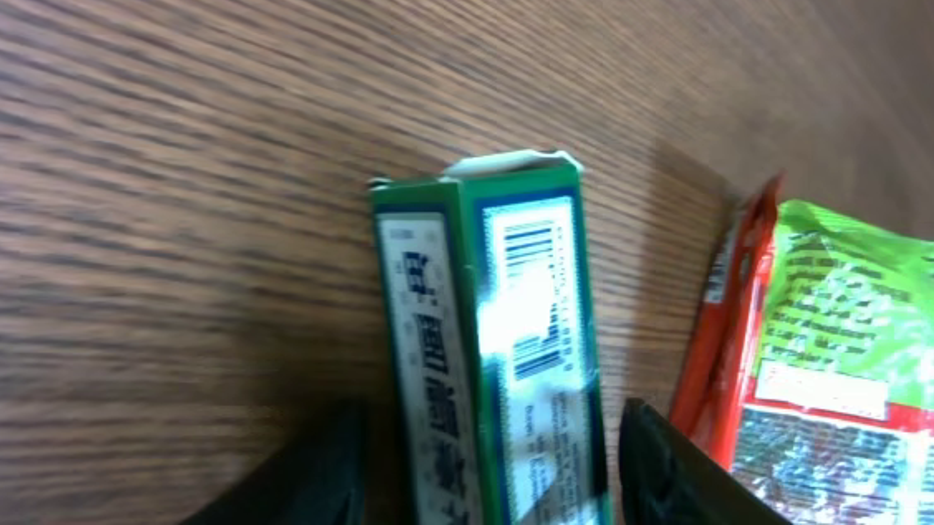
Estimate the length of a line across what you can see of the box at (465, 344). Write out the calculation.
True size ≈ 3.4 cm
Opposite edges: (393, 351), (593, 334)
Size in pixels = √((593 - 393)² + (351 - 334)²) = 201 px
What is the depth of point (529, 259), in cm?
8.0
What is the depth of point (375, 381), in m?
0.10
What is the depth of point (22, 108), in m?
0.07
